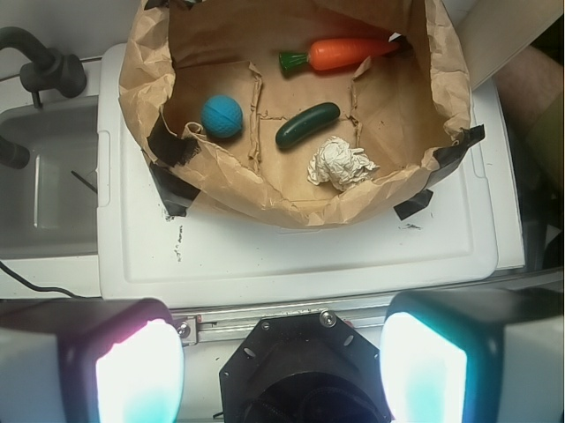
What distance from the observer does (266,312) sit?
0.274 m

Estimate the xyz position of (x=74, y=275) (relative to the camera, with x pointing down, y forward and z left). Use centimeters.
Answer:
(6.0, 28.3, 19.5)

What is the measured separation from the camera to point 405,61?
0.947ft

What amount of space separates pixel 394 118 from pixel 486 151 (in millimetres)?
103

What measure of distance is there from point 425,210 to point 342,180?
92mm

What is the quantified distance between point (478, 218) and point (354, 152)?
14.4 centimetres

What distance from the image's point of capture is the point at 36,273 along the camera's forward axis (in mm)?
284

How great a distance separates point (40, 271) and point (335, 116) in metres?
0.342

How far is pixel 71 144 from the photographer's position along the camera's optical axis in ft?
0.968

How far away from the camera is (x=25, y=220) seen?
29.0 centimetres

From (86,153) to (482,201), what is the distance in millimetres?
408

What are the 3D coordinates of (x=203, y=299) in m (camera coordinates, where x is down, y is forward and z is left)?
(0.079, 0.276, 0.062)

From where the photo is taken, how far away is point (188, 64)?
0.986ft

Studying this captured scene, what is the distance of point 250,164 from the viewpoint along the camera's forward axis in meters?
0.288

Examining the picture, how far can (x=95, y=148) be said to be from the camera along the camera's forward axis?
0.964ft

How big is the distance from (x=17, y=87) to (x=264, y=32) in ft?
0.951

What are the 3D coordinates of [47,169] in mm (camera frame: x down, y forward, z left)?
(-49, 294, 235)

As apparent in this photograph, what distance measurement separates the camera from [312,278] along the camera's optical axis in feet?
0.905
